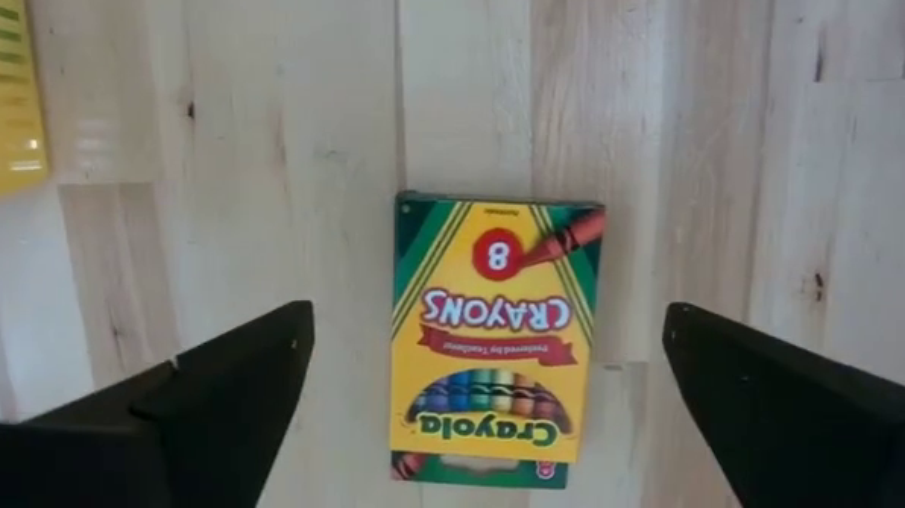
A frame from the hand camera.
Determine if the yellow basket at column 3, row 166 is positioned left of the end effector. Yes
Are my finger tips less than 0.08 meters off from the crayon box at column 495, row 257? Yes
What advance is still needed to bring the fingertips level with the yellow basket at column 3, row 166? 61 millimeters ahead.
